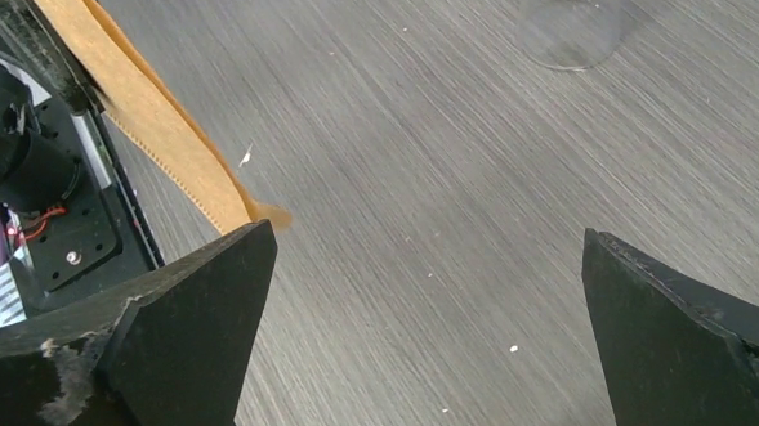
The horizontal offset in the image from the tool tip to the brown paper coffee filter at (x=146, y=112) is 7 centimeters left.
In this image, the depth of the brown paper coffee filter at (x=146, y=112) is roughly 15 centimeters.
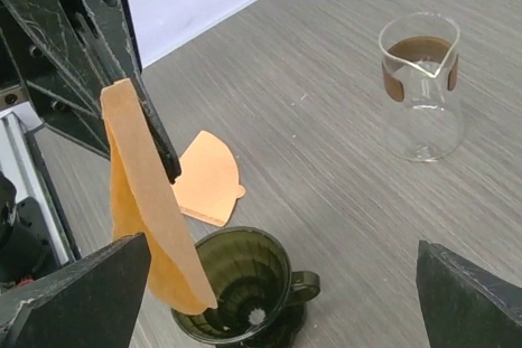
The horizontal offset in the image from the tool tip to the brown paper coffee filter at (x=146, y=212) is 4 centimeters left.
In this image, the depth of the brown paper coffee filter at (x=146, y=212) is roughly 15 centimeters.
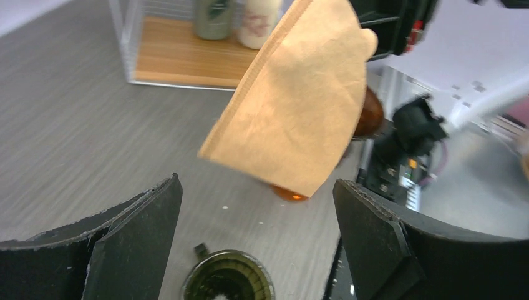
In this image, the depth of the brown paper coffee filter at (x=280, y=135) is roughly 17 centimeters.
